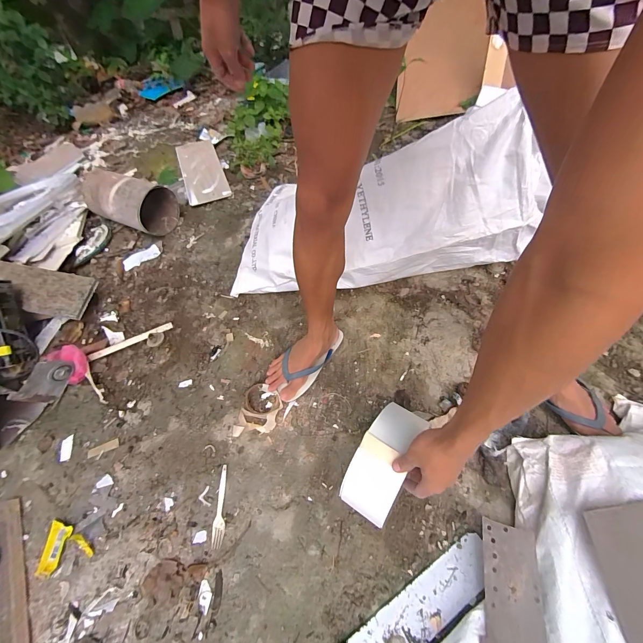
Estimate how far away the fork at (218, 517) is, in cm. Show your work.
Edge pixels: (224, 464), (216, 549)
Physical size: about 18.2 cm
Size in the image = sqrt((224 - 216)^2 + (549 - 464)^2) = 85 px
Focal length: about 310 px
Depth = focal length * physical size / size in the image = 310 * 18.2 / 85 = 66.4 cm
